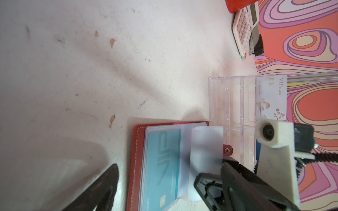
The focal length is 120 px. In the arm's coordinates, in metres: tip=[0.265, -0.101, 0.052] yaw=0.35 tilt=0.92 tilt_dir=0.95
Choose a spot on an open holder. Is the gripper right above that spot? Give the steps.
Open holder: pixel (136, 155)
Where the gripper would land: (141, 156)
Offset right in the image: about -0.006 m
Offset up in the image: about 0.003 m
Image right, in the arm's axes = (cos(yaw), sin(yaw)) = (cos(0.35), sin(0.35)) = (0.939, 0.343)
Image up, in the arm's axes = (-sin(yaw), cos(yaw)) = (-0.343, 0.939)
Move = offset right * image right + offset up * image up = -0.006 * (0.939, 0.343) + 0.003 * (-0.343, 0.939) = (-0.007, 0.001) m
Target = tip + move = (0.265, -0.101) + (-0.007, 0.001) = (0.258, -0.100) m
Length of the move = sqrt((-0.007)^2 + 0.001^2) = 0.007 m
Lined up (within 0.02 m)? 0.007 < 0.02, so yes
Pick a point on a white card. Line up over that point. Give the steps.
White card: pixel (272, 98)
Where the gripper would land: (141, 156)
Offset right in the image: about 0.257 m
Offset up in the image: about 0.060 m
Image right, in the arm's axes = (cos(yaw), sin(yaw)) = (cos(0.35), sin(0.35)) = (0.939, 0.343)
Image up, in the arm's axes = (-sin(yaw), cos(yaw)) = (-0.343, 0.939)
Move = offset right * image right + offset up * image up = 0.257 * (0.939, 0.343) + 0.060 * (-0.343, 0.939) = (0.221, 0.144) m
Target = tip + move = (0.265, -0.101) + (0.221, 0.144) = (0.486, 0.043) m
Length of the move = sqrt(0.221^2 + 0.144^2) = 0.264 m
Lined up before moving (within 0.02 m)? 0.264 >= 0.02, so no
